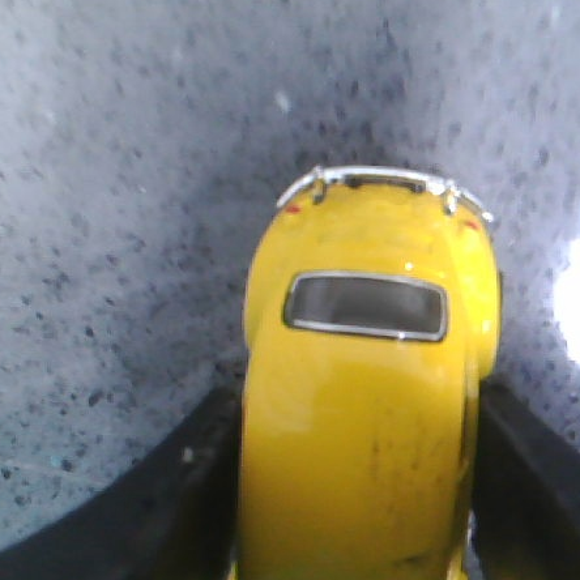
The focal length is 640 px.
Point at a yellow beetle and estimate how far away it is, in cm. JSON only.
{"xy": [374, 293], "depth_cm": 9.1}
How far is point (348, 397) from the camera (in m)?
0.09
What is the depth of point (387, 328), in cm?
8.8
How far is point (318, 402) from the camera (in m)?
0.09
